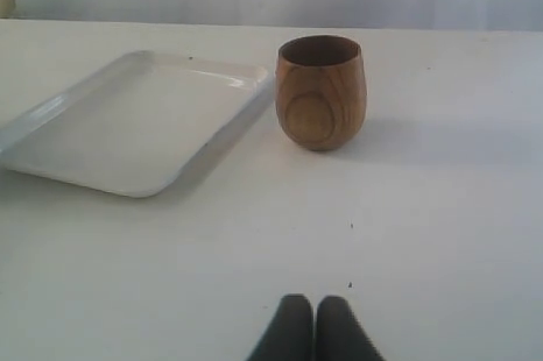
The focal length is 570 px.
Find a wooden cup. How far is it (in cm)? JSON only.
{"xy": [322, 89], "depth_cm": 44.2}
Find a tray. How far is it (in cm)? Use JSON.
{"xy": [119, 133], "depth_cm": 52.3}
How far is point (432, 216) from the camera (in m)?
0.41
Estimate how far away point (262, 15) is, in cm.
77.8
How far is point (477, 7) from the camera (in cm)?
73.6
